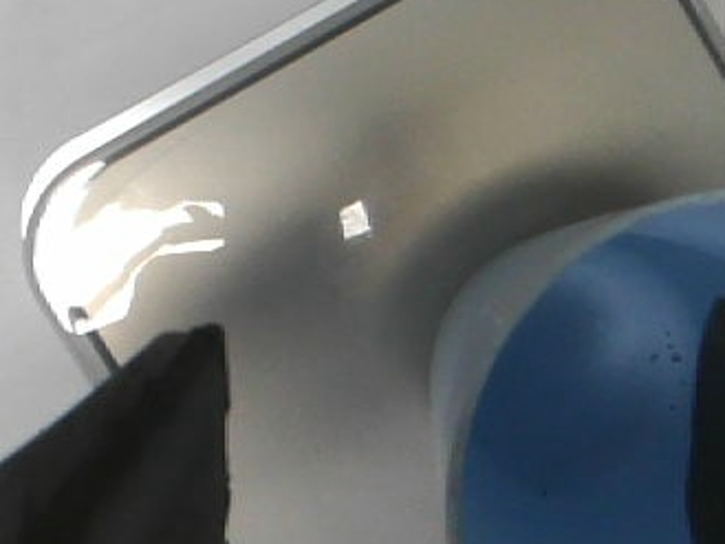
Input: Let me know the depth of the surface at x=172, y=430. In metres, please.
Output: 0.102 m, roughly.
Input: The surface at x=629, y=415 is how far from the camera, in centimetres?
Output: I'd estimate 21.1 cm.
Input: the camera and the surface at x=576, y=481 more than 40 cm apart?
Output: no
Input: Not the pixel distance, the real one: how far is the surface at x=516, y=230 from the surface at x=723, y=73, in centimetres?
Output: approx 5.2 cm
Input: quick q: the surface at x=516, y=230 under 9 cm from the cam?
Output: no
